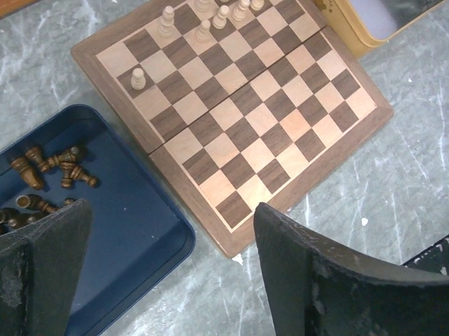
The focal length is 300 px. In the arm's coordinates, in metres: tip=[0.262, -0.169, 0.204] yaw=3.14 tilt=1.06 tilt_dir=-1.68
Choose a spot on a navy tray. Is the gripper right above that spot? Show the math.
Navy tray: pixel (142, 237)
Spot straight below the gripper: (147, 212)
Offset right in the image ~ -0.004 m
Offset up in the image ~ -0.027 m
Image right, in the arm's axes = (cos(yaw), sin(yaw)) = (cos(3.14), sin(3.14)) = (-1.000, 0.002)
Image up, in the arm's axes = (-sin(yaw), cos(yaw)) = (-0.002, -1.000)
Move = offset right * image right + offset up * image up = -0.004 * (-1.000, 0.002) + (-0.027) * (-0.002, -1.000) = (0.004, 0.027) m
New position = tip + move = (0.262, -0.169) + (0.004, 0.027) = (0.266, -0.142) m
Length of the move = sqrt(0.004**2 + 0.027**2) = 0.027 m
Lined up (within 0.02 m)? 0.027 >= 0.02, so no
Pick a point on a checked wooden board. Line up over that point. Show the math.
Checked wooden board: pixel (258, 105)
Spot straight below the gripper: (147, 212)
Offset right in the image ~ 0.124 m
Offset up in the image ~ 0.125 m
Image right, in the arm's axes = (cos(yaw), sin(yaw)) = (cos(3.14), sin(3.14)) = (-1.000, 0.002)
Image up, in the arm's axes = (-sin(yaw), cos(yaw)) = (-0.002, -1.000)
Move = offset right * image right + offset up * image up = 0.124 * (-1.000, 0.002) + 0.125 * (-0.002, -1.000) = (-0.124, -0.125) m
New position = tip + move = (0.262, -0.169) + (-0.124, -0.125) = (0.138, -0.294) m
Length of the move = sqrt((-0.124)**2 + (-0.125)**2) = 0.176 m
Lined up to begin with (within 0.02 m)? 0.176 >= 0.02, so no
